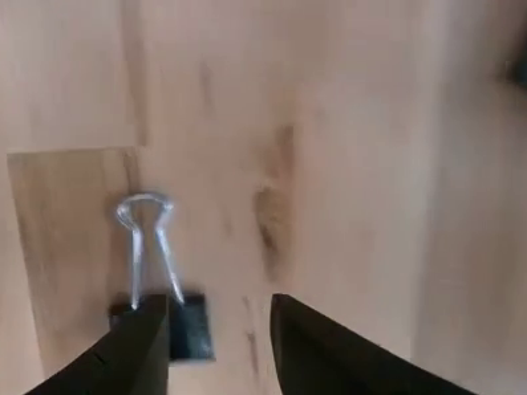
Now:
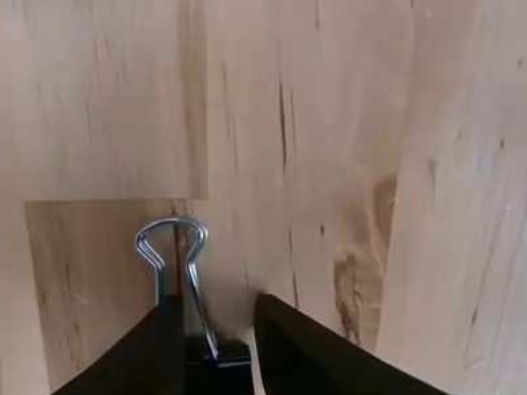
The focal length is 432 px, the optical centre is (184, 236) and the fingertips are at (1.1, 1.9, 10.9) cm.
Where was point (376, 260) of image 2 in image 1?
[285, 190]
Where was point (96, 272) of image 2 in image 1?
[65, 209]
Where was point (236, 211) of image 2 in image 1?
[175, 155]
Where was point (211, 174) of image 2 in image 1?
[154, 128]
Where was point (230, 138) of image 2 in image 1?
[165, 99]
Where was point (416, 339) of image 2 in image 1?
[322, 251]
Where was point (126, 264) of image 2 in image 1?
[90, 202]
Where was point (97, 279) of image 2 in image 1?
[67, 214]
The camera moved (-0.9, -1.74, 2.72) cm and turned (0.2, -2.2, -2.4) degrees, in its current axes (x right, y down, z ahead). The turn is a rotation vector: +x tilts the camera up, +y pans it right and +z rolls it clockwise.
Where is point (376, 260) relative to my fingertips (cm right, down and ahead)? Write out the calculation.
Same point in image 1: (285, 190)
Lens distortion: small
With the camera's turn undone = (285, 190) rotated by (-0.2, 2.2, 2.4) degrees = (304, 196)
Parallax in x = 304 − 376 = -72 px
Pixels from centre = 304 − 184 = 120 px
Depth = (focal length × move right − pixels from centre × move ahead) ÷ parallax = (432 × (-0.9) − 120 × 2.72) ÷ (-72) = (-388.8 − 326.4) ÷ (-72) = -715.2 ÷ (-72) = 9.9 cm
Right of the camera = (x − centre x) × depth ÷ focal length = (376 − 184) × 9.9 ÷ 432 = 4.4 cm
Down from the camera = (y − centre y) × depth ÷ focal length = (260 − 236) × 9.9 ÷ 432 = 0.6 cm
Offset = (right, down, depth) − fingertips = (4.4, 0.6, 9.9) − (1.1, 1.9, 10.9) = (3.3, -1.3, -1.0) cm
Between the fingers? maybe
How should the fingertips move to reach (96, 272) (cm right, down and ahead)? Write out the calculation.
Same point in image 1: (65, 209)
Lens distortion: small
With the camera's turn undone = (65, 209) rotated by (-0.2, 2.2, 2.4) degrees = (84, 206)
Parallax in y = 206 − 272 = -66 px
Pixels from centre = 206 − 236 = -30 px
Depth = (focal length × move down − pixels from centre × move ahead) ÷ parallax = (432 × (-1.74) − (-30) × 2.72) ÷ (-66) = (-751.68 − (-81.6)) ÷ (-66) = -670.08 ÷ (-66) = 10.2 cm
Right of the camera = (x − centre x) × depth ÷ focal length = (96 − 184) × 10.2 ÷ 432 = -2.1 cm
Down from the camera = (y − centre y) × depth ÷ focal length = (272 − 236) × 10.2 ÷ 432 = 0.8 cm
Offset = (right, down, depth) − fingertips = (-2.1, 0.8, 10.2) − (1.1, 1.9, 10.9) = (-3.2, -1.1, -0.7) cm
Between the fingers? maybe
